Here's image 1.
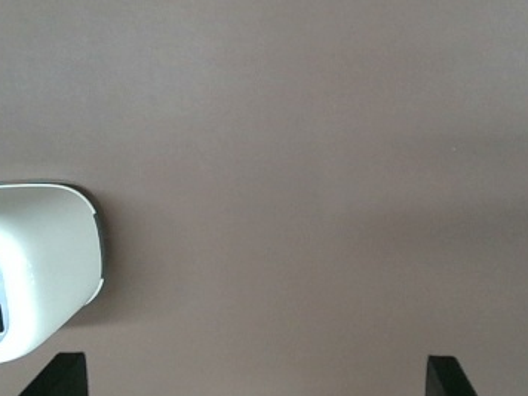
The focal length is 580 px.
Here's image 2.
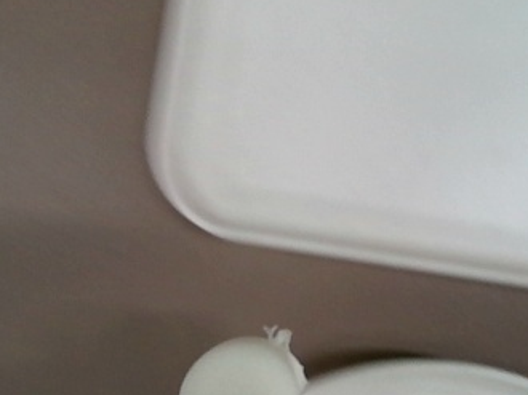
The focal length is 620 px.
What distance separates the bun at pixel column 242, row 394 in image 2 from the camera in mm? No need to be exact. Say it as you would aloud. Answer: One hundred thirty millimetres.
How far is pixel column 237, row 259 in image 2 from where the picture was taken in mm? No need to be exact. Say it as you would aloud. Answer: Two hundred thirty-two millimetres.
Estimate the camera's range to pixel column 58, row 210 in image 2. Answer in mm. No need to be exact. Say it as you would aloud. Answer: Two hundred thirty-eight millimetres.
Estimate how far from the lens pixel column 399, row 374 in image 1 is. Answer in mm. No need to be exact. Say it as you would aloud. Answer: Six hundred thirty-four millimetres.
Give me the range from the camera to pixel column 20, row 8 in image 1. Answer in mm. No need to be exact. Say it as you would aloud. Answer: Five hundred ninety millimetres.
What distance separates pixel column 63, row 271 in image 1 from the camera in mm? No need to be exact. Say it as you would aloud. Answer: Five hundred twenty-four millimetres.
